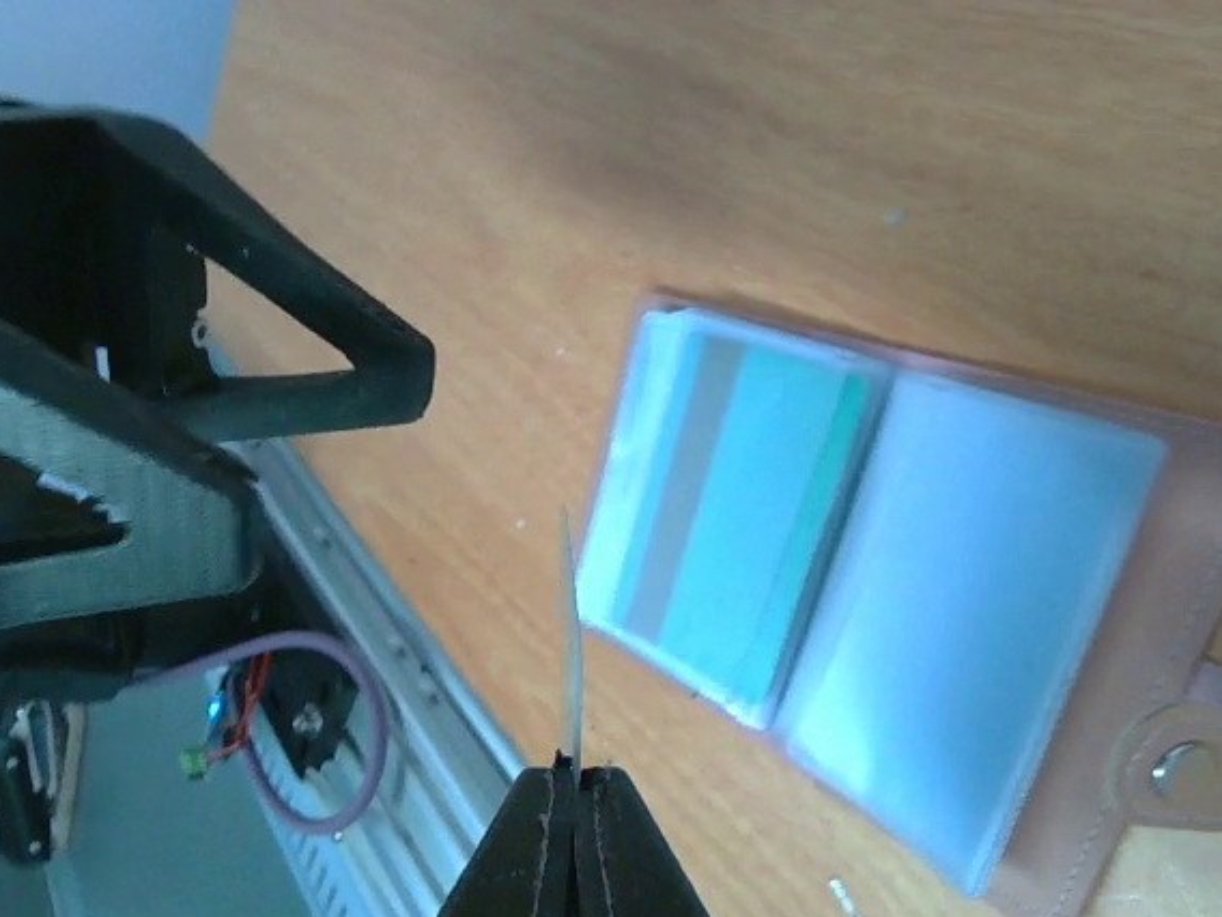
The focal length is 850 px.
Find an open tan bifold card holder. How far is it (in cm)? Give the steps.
Position in the image: (962, 603)
Endpoints: (881, 824), (997, 372)
Size in the image = √((997 - 881)² + (824 - 372)²) = 467 px
Actual size ≈ 10.0 cm
Distance = focal length · actual size / size in the image = 850 · 10.0 / 467 = 18.2 cm
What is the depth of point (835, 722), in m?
0.192
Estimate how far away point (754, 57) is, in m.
0.225
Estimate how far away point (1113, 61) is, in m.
0.163
